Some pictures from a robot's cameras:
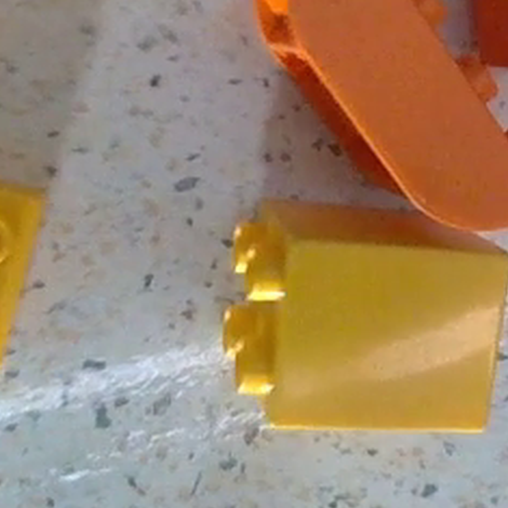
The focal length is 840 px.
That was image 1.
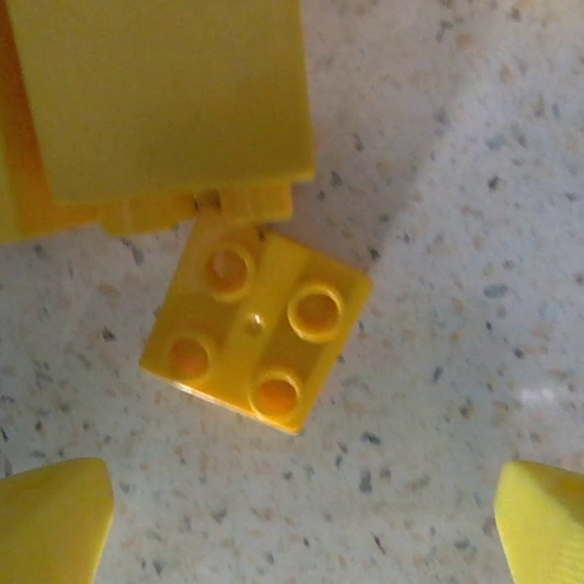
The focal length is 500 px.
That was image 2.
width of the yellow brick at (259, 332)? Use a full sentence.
In reality, the yellow brick at (259, 332) is 0.030 m wide.
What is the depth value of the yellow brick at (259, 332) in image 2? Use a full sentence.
The scene depth at the yellow brick at (259, 332) in image 2 is 0.084 m.
